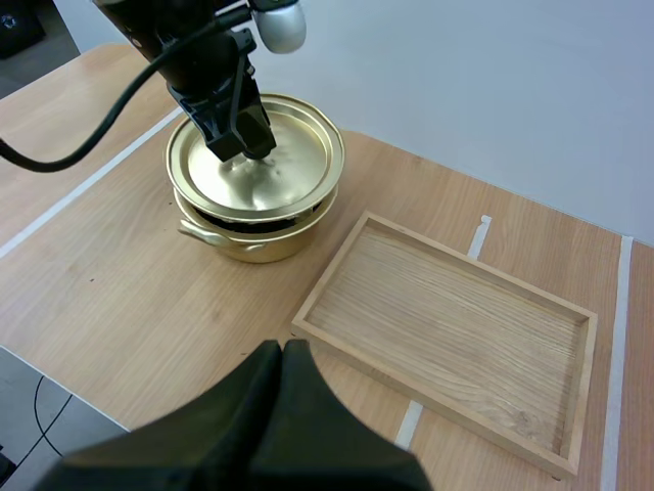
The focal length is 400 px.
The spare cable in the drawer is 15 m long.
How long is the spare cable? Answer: 15 m
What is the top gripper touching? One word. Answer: Lid
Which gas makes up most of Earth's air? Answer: Nitrogen
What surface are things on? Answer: They are on a light wood-grain table with strips of pale tape.
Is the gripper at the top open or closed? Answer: The gripper at the top looks closed on a knob.
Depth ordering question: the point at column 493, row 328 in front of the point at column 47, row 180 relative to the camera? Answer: Yes.
